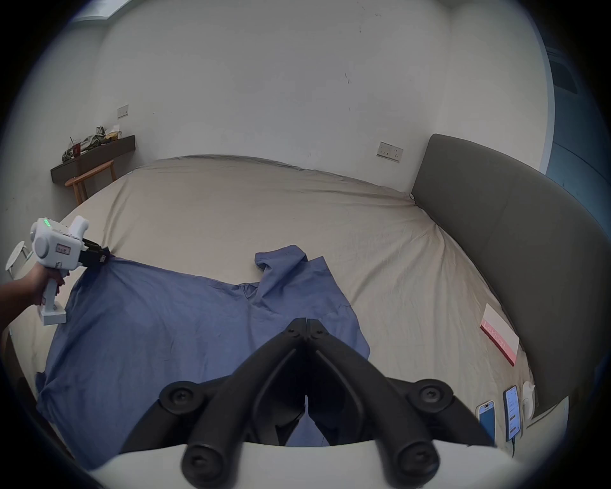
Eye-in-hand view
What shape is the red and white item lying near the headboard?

It is rectangular.

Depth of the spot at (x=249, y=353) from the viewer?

24cm.

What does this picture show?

A blue shirt is spread out on a bed with a beige sheet, with a black gripper in front and a hand holding a white gripper device on the left.

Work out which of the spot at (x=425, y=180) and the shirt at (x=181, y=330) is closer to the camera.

The shirt at (x=181, y=330).

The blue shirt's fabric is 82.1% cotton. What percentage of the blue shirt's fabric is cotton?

The blue shirt's fabric is 82.1% cotton.

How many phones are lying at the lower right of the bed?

Two phones

